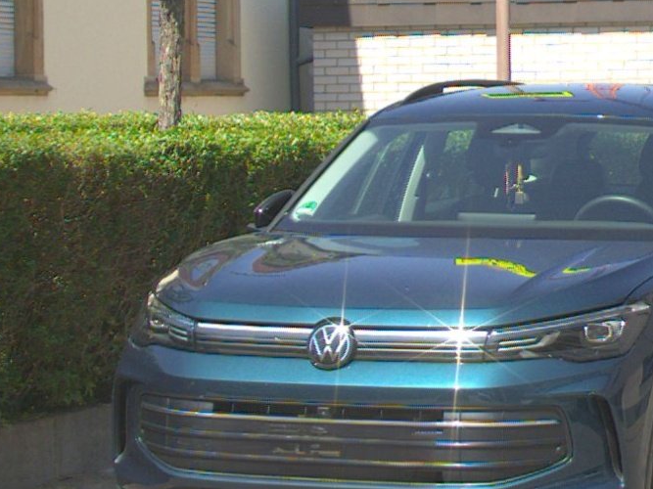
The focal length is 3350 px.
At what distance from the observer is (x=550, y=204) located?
45.1ft

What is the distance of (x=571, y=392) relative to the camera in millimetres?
10116

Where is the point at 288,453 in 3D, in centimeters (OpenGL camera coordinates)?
(-12, -64, -1039)

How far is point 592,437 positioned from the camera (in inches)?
401

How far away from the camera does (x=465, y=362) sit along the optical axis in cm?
994

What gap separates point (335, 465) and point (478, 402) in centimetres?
56

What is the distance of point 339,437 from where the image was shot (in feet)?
33.8

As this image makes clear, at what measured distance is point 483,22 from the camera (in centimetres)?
3214

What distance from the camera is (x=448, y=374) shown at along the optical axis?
1022 cm

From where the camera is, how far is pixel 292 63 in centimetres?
3334

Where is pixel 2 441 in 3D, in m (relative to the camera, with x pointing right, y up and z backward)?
(-1.22, -0.74, -12.76)

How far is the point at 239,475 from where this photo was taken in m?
10.5

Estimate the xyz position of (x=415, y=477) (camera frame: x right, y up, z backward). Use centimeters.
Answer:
(26, -69, -999)

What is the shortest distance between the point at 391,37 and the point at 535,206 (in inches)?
826
